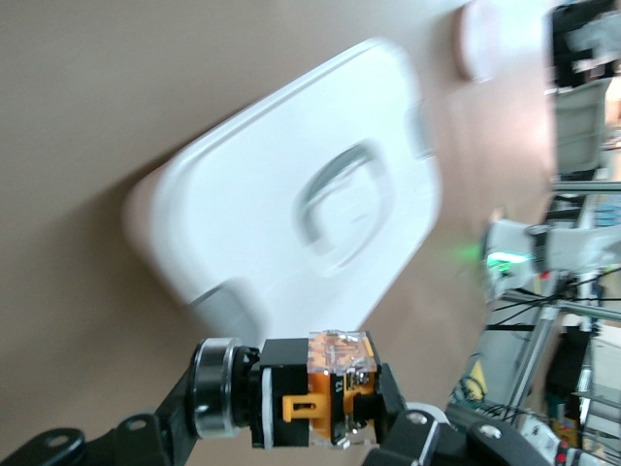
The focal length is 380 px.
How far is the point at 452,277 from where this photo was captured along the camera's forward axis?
917mm

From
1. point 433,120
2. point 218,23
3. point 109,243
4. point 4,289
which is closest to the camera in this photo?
point 4,289

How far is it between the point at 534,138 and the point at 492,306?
64.3 cm

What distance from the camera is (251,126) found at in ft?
0.93

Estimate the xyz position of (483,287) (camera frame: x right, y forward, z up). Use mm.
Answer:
(489, 1076, -145)

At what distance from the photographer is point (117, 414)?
1.223 feet

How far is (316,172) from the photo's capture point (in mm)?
332

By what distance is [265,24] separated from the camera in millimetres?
467

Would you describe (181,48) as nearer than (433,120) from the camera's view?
Yes

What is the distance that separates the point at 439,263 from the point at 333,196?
584 millimetres

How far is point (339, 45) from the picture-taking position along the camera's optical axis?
56.7 cm

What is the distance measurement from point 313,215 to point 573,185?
5.618ft

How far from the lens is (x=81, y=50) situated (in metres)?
0.33

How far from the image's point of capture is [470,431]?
10.4 centimetres

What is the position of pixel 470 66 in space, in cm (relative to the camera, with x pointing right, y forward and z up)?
(36.3, 86.6, 39.7)

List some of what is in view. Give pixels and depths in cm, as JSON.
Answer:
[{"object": "orange switch", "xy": [315, 389], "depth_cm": 12.6}]

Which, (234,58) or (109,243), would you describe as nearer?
(109,243)

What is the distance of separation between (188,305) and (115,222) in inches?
6.01
